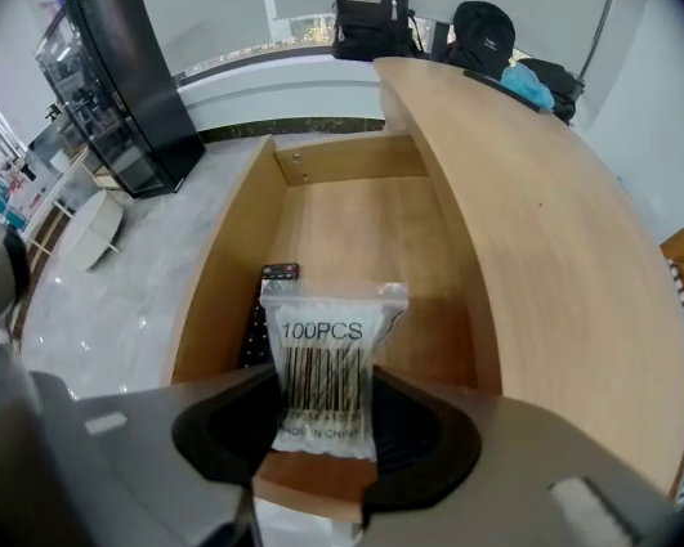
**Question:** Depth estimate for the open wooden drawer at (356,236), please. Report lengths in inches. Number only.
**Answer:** 8.6

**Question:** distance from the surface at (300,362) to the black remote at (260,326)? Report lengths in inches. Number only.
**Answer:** 3.7

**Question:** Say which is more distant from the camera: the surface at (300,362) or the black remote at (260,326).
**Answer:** black remote at (260,326)

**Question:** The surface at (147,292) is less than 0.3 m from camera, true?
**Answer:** no

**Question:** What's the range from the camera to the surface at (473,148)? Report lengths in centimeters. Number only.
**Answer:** 11.7

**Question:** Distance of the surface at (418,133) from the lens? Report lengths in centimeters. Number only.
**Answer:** 13.1

